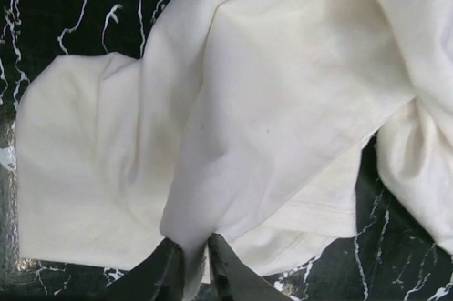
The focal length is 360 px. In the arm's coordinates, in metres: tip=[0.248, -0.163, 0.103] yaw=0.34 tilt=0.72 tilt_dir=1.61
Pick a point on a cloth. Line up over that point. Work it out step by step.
Cloth: at (386, 55)
Where the gripper would land: (196, 242)
Error right in the picture ≈ 0.135 m
Error up in the picture ≈ 0.096 m
Picture right, in the arm's axes = (cos(yaw), sin(yaw)) = (cos(0.34), sin(0.34)) = (0.943, 0.333)
Picture up, in the arm's axes = (-sin(yaw), cos(yaw)) = (-0.333, 0.943)
Move = error right · picture right + error up · picture up = 0.135 · (0.943, 0.333) + 0.096 · (-0.333, 0.943) = (0.095, 0.135) m
New position = tip + move = (0.248, -0.163) + (0.095, 0.135) = (0.343, -0.028) m
Distance to move = √(0.095² + 0.135²) = 0.165 m
Lined up before moving (within 0.02 m)? 0.165 ≥ 0.02, so no
